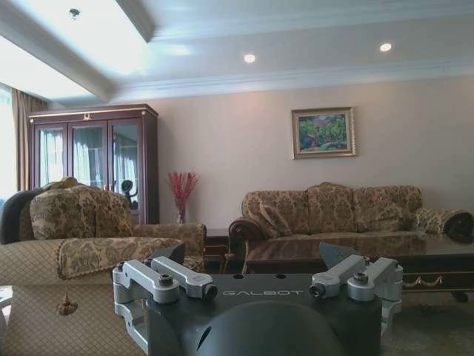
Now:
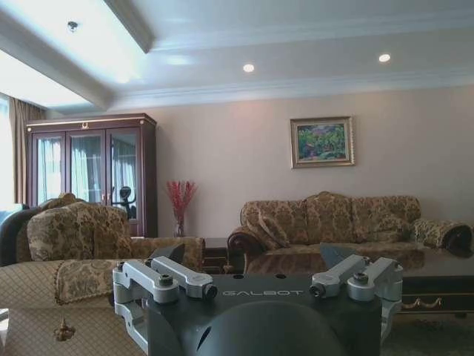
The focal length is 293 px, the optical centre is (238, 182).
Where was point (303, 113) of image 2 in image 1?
[304, 104]
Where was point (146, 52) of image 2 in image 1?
[147, 41]
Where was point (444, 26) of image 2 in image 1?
[445, 13]
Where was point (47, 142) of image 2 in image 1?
[49, 134]
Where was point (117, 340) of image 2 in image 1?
[119, 317]
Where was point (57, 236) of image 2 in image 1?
[59, 215]
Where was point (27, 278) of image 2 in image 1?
[30, 255]
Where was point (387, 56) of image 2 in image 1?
[389, 46]
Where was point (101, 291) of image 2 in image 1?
[103, 267]
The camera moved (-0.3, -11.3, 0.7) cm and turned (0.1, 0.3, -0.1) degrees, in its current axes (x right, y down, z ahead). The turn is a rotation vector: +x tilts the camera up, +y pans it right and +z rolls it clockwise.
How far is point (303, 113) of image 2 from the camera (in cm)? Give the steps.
In image 1: (304, 104)
Lens distortion: small
With the camera's turn undone = (304, 104) rotated by (-0.1, -0.3, 0.1) degrees = (302, 105)
Shift in y = 105 - 113 = -8 px, too small to triangulate
Depth by eye ~ 382.2 cm
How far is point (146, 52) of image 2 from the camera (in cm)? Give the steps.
In image 1: (147, 41)
Lens distortion: small
With the camera's turn undone = (147, 41) rotated by (-0.1, -0.3, 0.1) degrees = (146, 41)
Shift in y = 41 - 52 = -11 px
Pixels from centre = 41 - 182 = -141 px
Depth = (focal length * move down - pixels from centre * move ahead) / shift = (293 * (-11.3) - (-141) * 0.7) / (-11) = (-3310.9 - (-98.7)) / (-11) = -3212.2 / (-11) = 292.0 cm
